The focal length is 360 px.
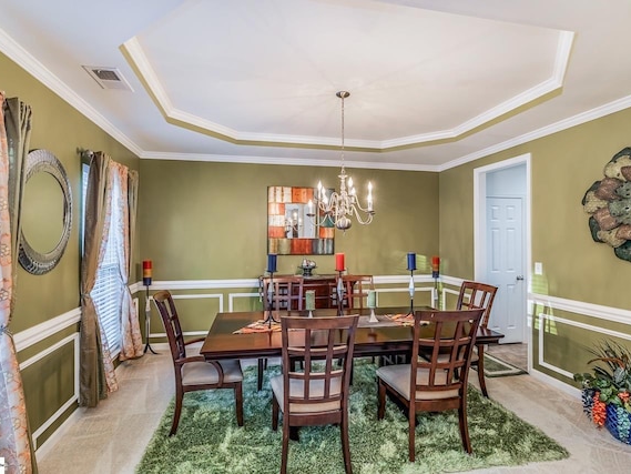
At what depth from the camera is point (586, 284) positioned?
3.25 m

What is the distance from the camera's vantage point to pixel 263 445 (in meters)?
2.44

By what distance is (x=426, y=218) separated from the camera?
549 centimetres

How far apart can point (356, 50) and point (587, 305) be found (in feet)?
9.65

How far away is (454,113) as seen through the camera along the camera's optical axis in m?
3.58

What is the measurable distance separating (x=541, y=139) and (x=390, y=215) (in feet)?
7.02

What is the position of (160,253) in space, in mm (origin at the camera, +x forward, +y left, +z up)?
(4670, 2040, -218)

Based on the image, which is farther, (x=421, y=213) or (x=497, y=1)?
(x=421, y=213)

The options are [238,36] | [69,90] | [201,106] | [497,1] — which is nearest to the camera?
[497,1]

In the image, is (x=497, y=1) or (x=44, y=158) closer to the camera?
(x=497, y=1)

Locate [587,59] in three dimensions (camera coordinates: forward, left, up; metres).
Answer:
(2.27, -1.69, 1.11)

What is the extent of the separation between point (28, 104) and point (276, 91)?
1.71m

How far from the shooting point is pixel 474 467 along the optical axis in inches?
88.2

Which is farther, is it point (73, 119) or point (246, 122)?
point (246, 122)

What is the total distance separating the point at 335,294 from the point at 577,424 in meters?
2.42

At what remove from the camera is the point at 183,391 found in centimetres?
255

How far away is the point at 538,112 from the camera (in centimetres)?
318

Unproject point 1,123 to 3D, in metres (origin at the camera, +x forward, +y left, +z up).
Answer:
(1.75, 1.56, 0.56)

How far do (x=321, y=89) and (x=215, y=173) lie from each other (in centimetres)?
233

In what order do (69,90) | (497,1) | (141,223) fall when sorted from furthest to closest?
(141,223) > (69,90) > (497,1)

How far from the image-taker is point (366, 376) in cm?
365

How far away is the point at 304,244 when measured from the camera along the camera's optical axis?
501 centimetres

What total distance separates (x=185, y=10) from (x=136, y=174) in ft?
9.15
